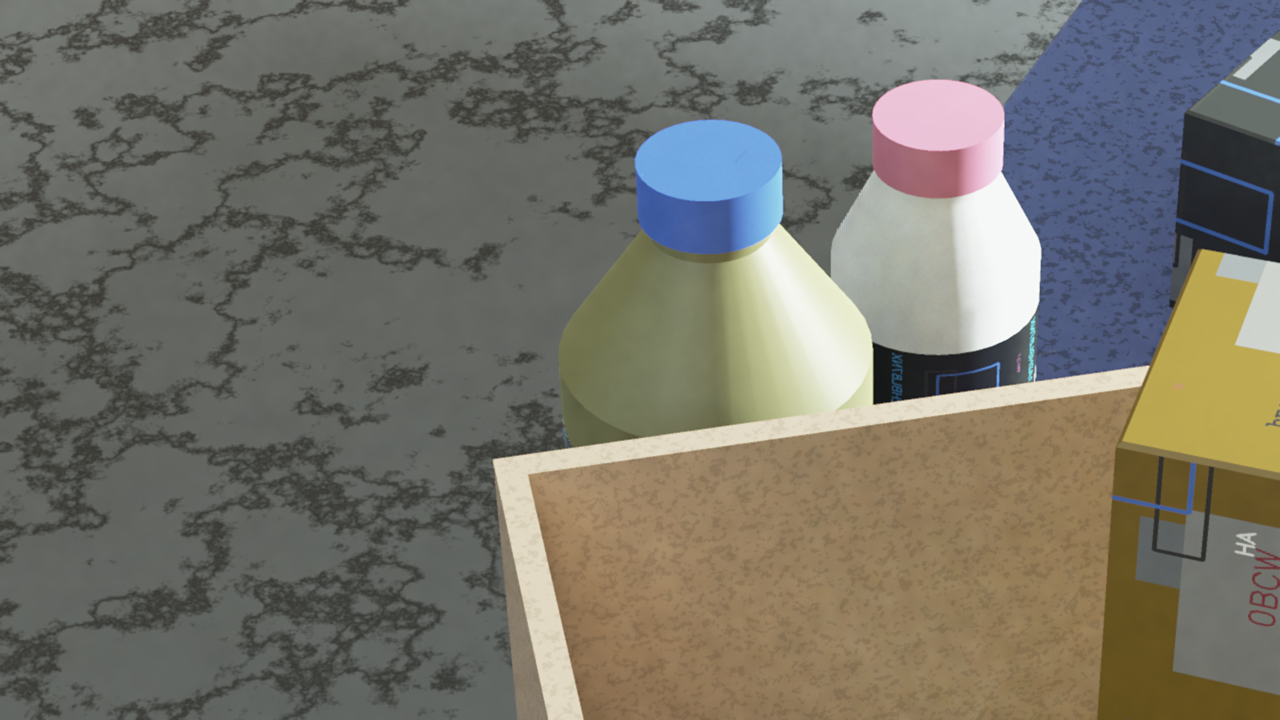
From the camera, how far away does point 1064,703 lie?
2.160 ft

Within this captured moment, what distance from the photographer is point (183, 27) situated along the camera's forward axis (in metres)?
2.29

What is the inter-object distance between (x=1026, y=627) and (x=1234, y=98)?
210 mm

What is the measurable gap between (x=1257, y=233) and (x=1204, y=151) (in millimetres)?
26

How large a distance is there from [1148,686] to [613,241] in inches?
61.42

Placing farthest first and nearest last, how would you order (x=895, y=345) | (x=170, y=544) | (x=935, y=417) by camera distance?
(x=170, y=544) > (x=895, y=345) > (x=935, y=417)

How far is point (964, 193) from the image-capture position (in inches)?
26.76

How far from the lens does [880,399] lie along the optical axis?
70.8cm

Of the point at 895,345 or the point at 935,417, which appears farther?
the point at 895,345

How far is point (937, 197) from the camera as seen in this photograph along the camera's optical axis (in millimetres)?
679

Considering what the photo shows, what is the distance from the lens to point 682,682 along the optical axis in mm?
635

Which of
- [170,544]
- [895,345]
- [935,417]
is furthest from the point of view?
[170,544]

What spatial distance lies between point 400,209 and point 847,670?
1.46 meters

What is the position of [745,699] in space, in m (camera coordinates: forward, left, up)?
(0.641, -0.023, -0.073)

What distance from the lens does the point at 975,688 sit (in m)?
0.65

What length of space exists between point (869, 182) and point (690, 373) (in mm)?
104

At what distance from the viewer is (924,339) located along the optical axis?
69.2cm

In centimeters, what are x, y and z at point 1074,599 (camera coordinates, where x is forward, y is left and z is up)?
(64.0, -9.3, -5.1)

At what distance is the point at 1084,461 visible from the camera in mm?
617

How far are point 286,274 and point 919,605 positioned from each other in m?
1.42

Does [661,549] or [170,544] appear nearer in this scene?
[661,549]

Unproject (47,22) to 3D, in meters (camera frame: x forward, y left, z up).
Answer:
(2.301, 0.456, 0.260)

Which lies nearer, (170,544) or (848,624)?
(848,624)
